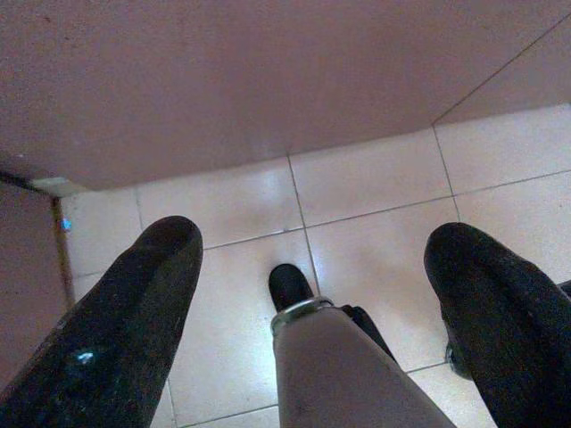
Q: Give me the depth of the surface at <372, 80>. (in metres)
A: 0.42 m
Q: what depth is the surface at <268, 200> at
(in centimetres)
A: 65 cm
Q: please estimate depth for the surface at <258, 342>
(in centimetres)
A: 62 cm
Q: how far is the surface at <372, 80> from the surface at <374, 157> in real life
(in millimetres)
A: 256 mm
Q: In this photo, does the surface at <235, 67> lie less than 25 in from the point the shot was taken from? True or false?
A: true
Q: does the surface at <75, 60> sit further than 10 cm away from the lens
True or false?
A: true
